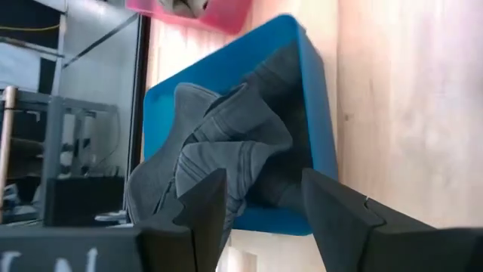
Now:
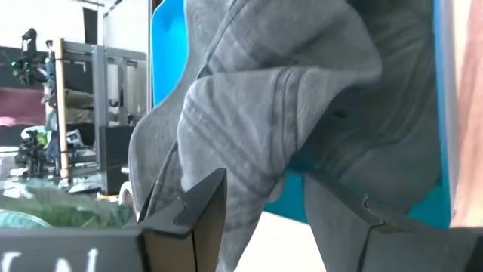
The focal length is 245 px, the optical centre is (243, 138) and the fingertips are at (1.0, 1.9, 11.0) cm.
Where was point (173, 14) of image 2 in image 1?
[163, 95]
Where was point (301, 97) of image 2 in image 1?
[253, 157]
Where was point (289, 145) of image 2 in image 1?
[247, 183]
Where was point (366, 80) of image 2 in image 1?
[283, 149]
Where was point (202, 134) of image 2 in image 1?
[194, 179]
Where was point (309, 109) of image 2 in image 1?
[257, 164]
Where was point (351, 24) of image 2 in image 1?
[276, 121]
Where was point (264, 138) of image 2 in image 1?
[234, 179]
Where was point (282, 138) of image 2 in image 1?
[244, 179]
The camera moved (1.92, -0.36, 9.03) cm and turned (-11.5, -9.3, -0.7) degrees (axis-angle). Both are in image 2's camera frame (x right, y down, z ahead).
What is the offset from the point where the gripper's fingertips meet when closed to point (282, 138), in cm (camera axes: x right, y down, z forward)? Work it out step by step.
In image 1: (244, 179)
Lens distortion: small
Without the rotation = (244, 179) rotated by (11.5, 9.3, 0.7) degrees = (284, 130)
Shift in y = 130 - 138 = -8 px, too small to triangulate
Depth ≈ 11.3 cm
Right of the camera = (x - centre x) × depth / focal length = (282 - 243) × 11.3 / 245 = 1.8 cm
Down from the camera = (y - centre y) × depth / focal length = (138 - 138) × 11.3 / 245 = 0.0 cm
From the fingertips = (right, down, depth) - fingertips = (1.8, 0.0, 11.3) - (1.0, 1.9, 11.0) = (0.8, -1.9, 0.3) cm
Between the fingers? maybe
